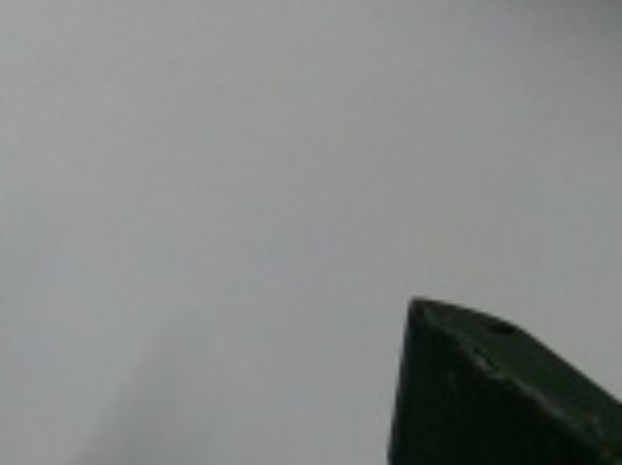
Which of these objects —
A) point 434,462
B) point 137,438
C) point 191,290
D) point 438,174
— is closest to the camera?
point 434,462

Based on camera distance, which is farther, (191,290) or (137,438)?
(191,290)

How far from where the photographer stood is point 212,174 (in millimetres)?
238

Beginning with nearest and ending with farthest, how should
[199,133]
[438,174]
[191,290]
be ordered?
[191,290], [199,133], [438,174]

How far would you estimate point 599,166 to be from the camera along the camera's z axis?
0.298 m

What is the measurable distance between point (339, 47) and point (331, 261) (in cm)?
8.9

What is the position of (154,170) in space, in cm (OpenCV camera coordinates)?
(-4.1, -1.6, 23.2)

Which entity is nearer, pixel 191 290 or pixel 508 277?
pixel 191 290

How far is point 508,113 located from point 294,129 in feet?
0.248

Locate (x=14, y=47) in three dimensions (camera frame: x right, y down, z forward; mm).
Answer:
(-82, -53, 244)

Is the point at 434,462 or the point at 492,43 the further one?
the point at 492,43

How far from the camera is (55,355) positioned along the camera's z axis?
186mm

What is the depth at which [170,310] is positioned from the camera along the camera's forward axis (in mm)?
205

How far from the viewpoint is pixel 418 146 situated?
0.905 feet

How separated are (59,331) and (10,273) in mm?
19

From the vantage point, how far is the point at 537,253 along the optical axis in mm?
263

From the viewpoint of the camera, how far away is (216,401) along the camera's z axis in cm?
19.4

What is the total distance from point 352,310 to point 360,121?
71 millimetres

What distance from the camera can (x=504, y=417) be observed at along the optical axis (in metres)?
0.089

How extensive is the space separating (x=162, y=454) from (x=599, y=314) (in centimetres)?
12.9

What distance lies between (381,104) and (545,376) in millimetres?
199

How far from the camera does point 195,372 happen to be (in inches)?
7.73

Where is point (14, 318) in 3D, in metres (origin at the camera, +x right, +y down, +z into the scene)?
(-0.064, 0.019, 0.188)
